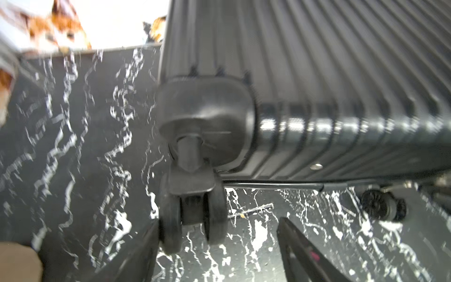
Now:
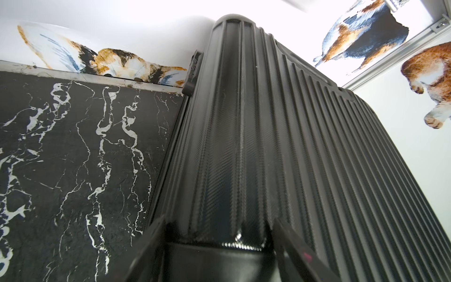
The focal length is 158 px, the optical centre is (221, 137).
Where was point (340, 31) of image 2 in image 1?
out of view
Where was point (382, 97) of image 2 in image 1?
out of view
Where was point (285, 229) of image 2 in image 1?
on the gripper
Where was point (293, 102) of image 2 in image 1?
out of view
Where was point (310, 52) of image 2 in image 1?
out of view
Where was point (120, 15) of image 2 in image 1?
out of view
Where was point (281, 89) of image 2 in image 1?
out of view
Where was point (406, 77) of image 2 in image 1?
out of view
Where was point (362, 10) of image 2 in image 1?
out of view
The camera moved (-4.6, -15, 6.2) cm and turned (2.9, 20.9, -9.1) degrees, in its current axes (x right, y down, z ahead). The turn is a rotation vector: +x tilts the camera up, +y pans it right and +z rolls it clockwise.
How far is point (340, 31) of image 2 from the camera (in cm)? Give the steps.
In image 1: out of view, so can't triangulate
Depth by eye ≈ 42.9 cm
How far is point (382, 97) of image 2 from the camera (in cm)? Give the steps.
In image 1: out of view, so can't triangulate
Depth by eye ≈ 55.8 cm
